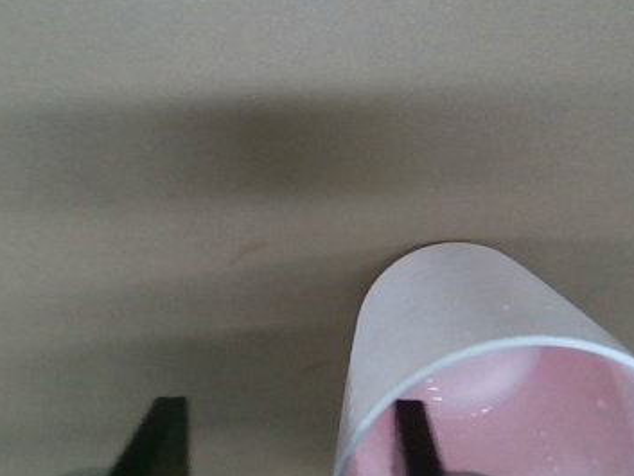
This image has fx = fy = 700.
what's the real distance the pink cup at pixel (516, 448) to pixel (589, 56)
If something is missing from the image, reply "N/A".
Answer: 4.4 inches
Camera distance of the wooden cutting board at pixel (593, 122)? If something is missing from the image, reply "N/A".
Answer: N/A
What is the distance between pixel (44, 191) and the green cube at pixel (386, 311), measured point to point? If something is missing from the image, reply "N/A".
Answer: N/A
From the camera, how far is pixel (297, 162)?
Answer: 7.8 inches
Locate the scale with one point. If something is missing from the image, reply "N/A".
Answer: N/A
